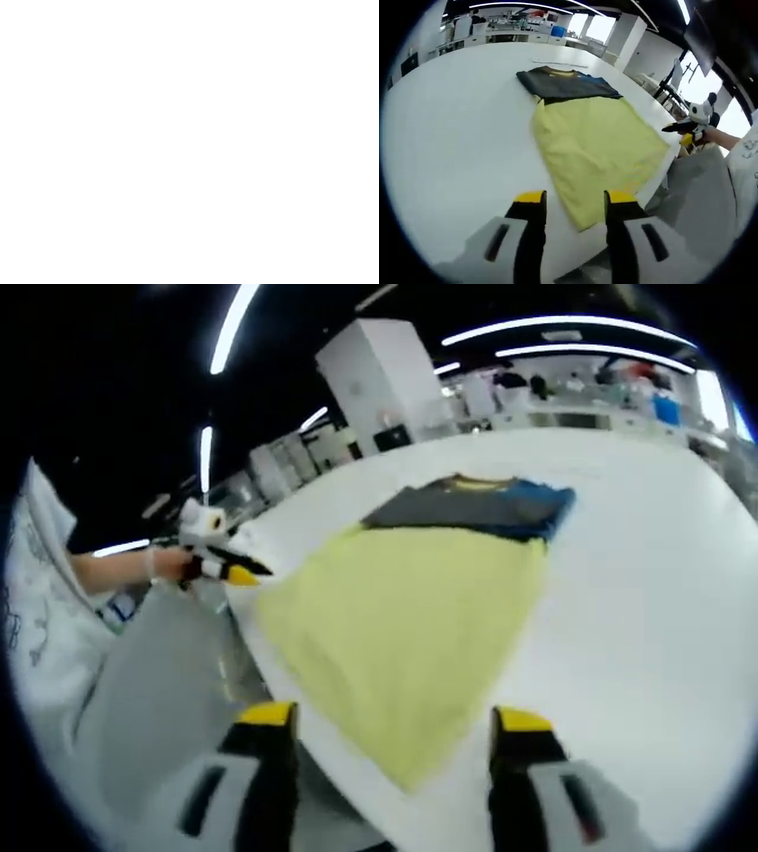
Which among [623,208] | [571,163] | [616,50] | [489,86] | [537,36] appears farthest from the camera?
[616,50]

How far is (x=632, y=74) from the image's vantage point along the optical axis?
14.004ft

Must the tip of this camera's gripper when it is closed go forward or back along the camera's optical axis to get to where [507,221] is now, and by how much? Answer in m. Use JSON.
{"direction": "back", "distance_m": 0.067}

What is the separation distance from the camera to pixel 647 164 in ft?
0.771

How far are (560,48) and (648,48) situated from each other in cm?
488.1

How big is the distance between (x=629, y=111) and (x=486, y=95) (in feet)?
1.333

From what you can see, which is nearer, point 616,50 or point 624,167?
point 624,167

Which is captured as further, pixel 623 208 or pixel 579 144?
pixel 579 144

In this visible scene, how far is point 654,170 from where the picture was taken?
23.2 cm

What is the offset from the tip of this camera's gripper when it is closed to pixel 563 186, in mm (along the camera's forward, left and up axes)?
(30, 10, -12)

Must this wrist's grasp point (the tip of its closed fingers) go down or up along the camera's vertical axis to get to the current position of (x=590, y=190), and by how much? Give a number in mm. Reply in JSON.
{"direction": "down", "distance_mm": 22}

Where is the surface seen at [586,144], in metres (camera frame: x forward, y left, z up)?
(0.214, -0.021, -0.010)

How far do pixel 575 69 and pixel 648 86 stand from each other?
2.402 metres

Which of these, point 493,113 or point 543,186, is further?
point 493,113

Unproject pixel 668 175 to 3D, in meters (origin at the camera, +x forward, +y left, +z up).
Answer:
(0.250, -0.250, -0.100)

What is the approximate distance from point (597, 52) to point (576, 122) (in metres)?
2.807

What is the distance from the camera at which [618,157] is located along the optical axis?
22.0 centimetres

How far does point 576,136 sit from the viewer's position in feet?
0.715

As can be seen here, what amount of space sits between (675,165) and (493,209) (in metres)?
0.429

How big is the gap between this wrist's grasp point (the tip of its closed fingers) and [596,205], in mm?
58

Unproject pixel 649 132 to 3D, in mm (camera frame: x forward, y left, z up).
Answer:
(333, -230, 18)

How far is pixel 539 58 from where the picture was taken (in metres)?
0.472

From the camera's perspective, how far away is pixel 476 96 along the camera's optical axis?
0.204 meters

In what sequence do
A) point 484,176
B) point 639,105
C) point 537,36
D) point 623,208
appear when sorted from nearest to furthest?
point 623,208 → point 484,176 → point 639,105 → point 537,36

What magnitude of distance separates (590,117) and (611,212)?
0.718ft

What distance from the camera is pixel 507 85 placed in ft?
0.865

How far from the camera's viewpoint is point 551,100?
26.1 cm
